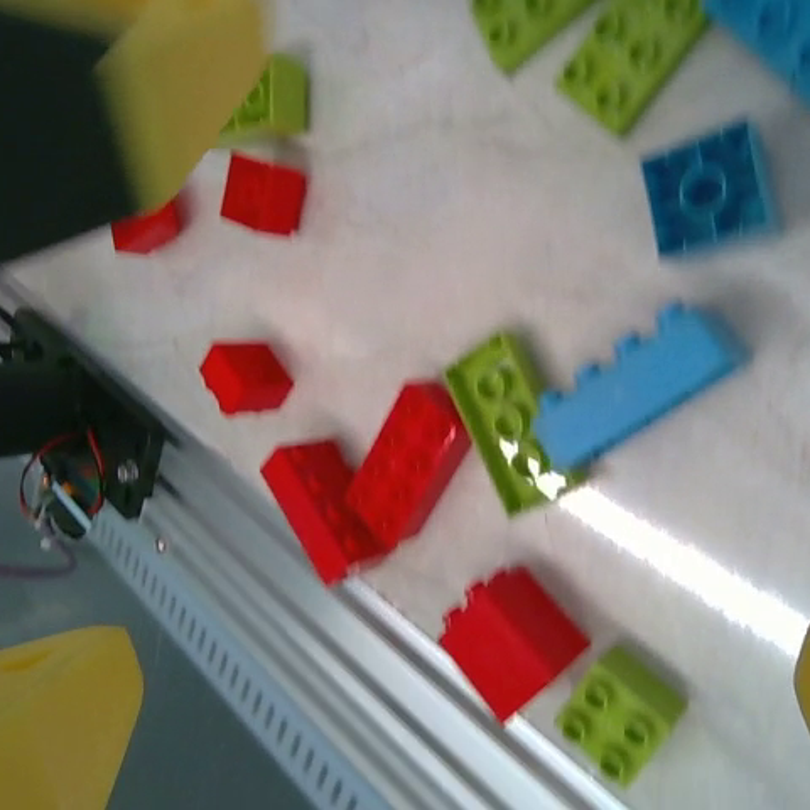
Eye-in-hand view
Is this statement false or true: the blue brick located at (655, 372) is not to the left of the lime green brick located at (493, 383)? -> true
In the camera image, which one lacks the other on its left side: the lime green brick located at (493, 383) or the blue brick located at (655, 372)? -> the lime green brick
